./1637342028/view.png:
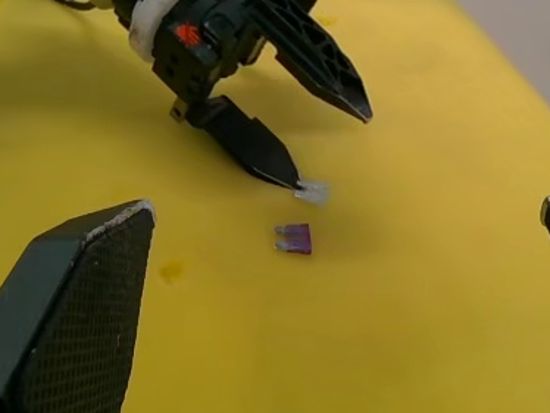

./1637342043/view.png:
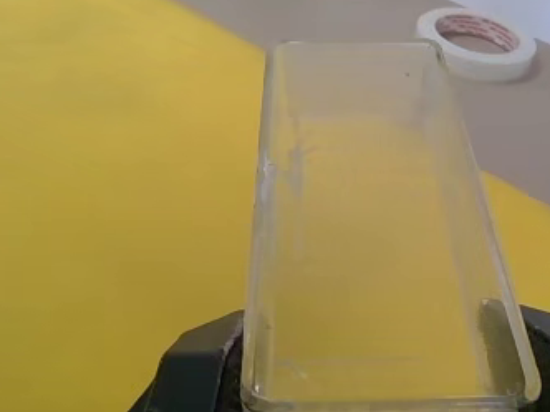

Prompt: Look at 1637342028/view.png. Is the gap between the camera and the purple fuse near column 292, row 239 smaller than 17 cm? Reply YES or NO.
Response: NO

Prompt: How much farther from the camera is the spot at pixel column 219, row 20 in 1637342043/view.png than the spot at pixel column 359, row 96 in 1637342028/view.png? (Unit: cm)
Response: 30.1 cm

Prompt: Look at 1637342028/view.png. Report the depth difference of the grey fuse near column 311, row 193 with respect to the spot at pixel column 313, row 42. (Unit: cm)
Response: ~4.3 cm

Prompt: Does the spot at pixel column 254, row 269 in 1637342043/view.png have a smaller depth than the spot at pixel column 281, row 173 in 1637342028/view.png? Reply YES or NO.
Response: YES

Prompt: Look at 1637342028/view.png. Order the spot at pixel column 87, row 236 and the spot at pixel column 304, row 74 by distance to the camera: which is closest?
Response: the spot at pixel column 87, row 236

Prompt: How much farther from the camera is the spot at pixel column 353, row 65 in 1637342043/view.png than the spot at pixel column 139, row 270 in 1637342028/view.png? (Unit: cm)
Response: 4.3 cm

